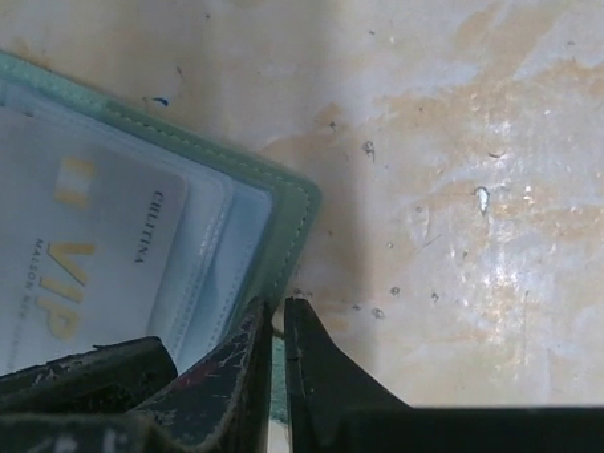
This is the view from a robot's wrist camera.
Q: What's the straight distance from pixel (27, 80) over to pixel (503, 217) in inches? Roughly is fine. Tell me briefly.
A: Straight-line distance, pixel (27, 80) to pixel (503, 217): 5 inches.
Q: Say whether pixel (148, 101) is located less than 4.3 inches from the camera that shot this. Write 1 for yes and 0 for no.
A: 0
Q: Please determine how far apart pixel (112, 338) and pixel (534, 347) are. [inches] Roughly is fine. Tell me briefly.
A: As the crow flies, pixel (112, 338) to pixel (534, 347) is 4 inches.
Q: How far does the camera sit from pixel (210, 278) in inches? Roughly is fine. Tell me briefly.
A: The camera's distance to pixel (210, 278) comes out to 6 inches.
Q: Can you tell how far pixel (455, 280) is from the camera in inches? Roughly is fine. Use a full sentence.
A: Seen from the camera, pixel (455, 280) lies at a depth of 6 inches.
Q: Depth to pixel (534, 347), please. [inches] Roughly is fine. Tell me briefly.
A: Pixel (534, 347) sits 6 inches from the camera.
